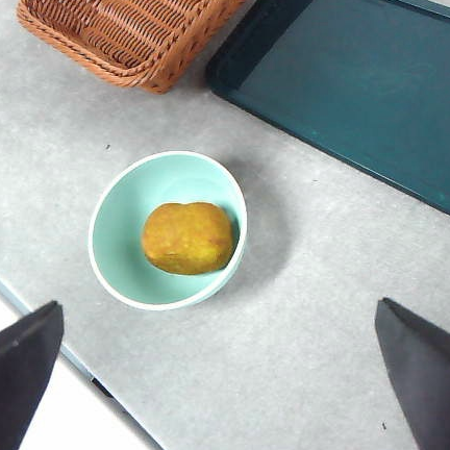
> In the gripper's frame, where vertically is the basket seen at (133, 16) compared with the gripper's line of pointing in centimetres? Round it. Use a full sentence.
The TCP, moving up or down in the tool frame to center on the basket, needs to go 7 cm up.
> The fruit seen at (186, 239): still ahead of the fingertips after they advance 40 cm in the direction they face? Yes or no?
no
> Still short of the basket after the jaws advance 70 cm straight ahead? Yes or no?
no
> Give the distance from the end effector fingertips to the bowl seen at (173, 176). Give it in centimetres. Round it. Use a full sentence.
Distance from the claw tips to the bowl seen at (173, 176) is estimated at 27 cm.
> do i go right to grab the basket? Yes or no?
no
> In this wrist-cam shot, is the fruit seen at (186, 239) on the left or the right side of the fingers? Use a full sentence.
The fruit seen at (186, 239) lies to the gripper's left.
